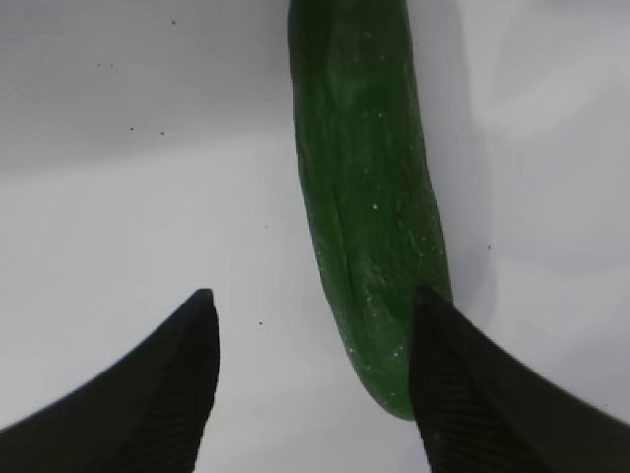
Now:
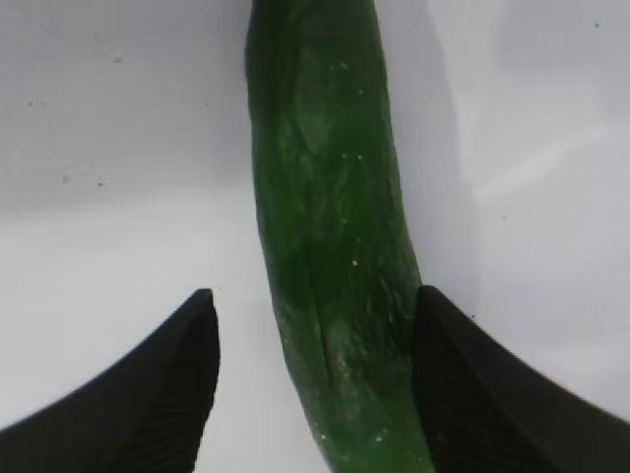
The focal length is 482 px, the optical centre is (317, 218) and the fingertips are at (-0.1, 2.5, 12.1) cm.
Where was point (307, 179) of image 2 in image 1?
[336, 134]
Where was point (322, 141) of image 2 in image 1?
[349, 100]
